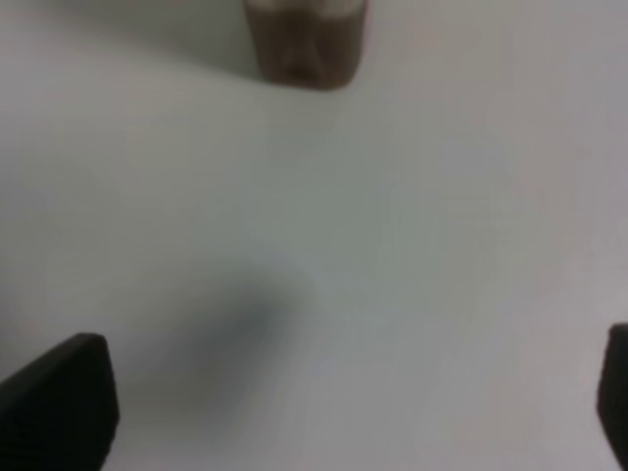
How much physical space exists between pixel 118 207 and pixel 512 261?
11.6 cm

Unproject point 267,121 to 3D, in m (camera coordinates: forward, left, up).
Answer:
(0.183, 0.014, 0.034)

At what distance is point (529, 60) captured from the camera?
0.623 ft

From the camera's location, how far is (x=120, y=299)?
0.17 meters

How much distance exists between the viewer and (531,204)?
0.18m

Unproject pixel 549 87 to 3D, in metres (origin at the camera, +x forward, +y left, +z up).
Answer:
(0.188, -0.074, 0.045)

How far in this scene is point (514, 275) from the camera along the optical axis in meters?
0.17

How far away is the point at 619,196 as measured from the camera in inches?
7.07

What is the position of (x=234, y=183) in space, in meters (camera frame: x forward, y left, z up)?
(0.178, 0.023, 0.015)

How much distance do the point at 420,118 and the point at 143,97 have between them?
0.09 meters

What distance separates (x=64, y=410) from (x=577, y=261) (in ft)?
0.47

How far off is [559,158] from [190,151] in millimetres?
111

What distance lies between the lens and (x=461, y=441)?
162mm

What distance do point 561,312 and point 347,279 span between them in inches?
2.41

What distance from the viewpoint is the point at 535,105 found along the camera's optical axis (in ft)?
0.61

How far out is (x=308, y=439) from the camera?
6.35 inches

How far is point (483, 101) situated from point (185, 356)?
0.385ft

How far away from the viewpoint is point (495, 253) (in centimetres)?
17.5
